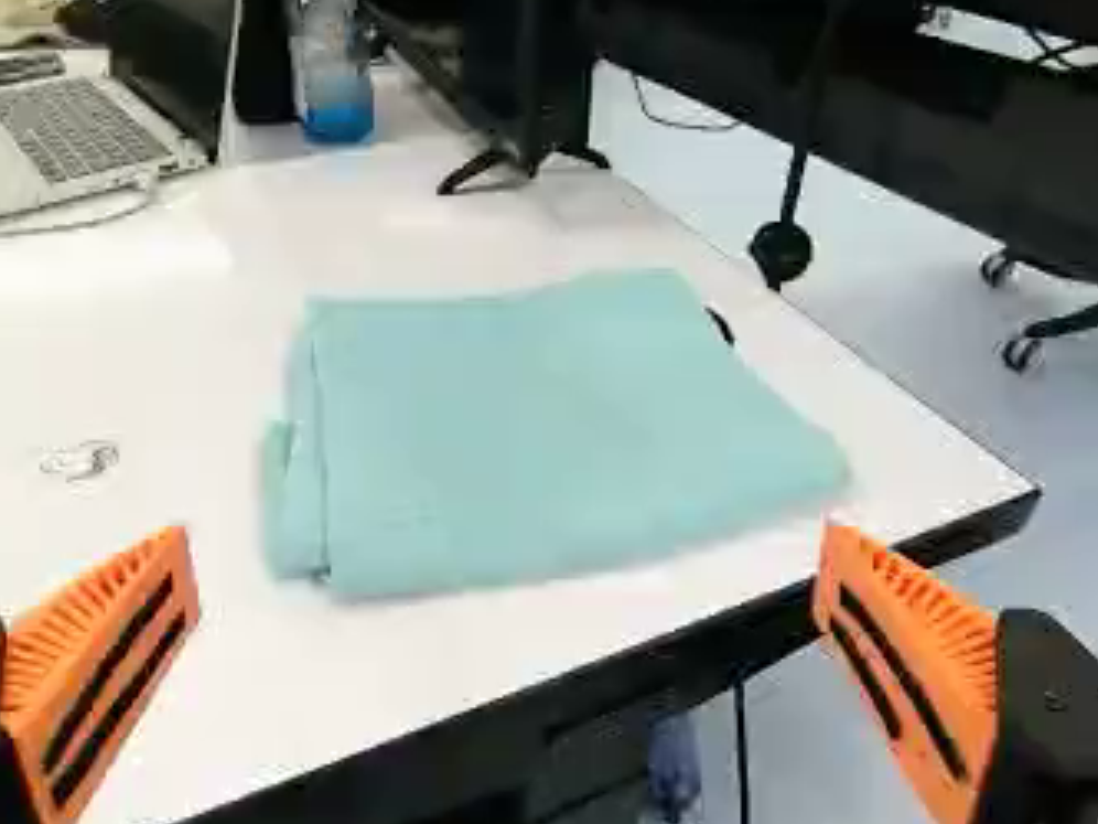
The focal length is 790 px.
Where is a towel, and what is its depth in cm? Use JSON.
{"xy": [547, 412], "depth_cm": 40.7}
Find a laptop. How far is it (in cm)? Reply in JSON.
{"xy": [81, 97], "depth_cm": 80.7}
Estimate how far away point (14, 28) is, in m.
1.049
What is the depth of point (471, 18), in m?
0.610
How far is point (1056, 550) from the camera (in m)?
1.356
